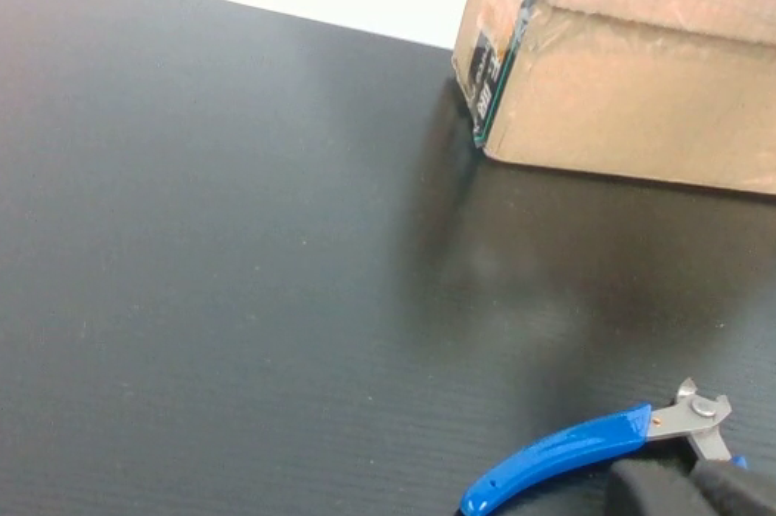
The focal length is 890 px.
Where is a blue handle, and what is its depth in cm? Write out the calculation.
Location: (611, 437)
Edge pixels: (546, 437), (561, 472)
Size in pixels = √((561 − 546)² + (472 − 437)²) = 38 px
Actual size ≈ 1.2 cm
Depth = focal length × actual size ÷ size in pixels = 890 × 1.2 ÷ 38 = 28.1 cm
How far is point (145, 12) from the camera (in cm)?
49.1
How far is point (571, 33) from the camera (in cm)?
39.1
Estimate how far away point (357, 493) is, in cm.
26.6
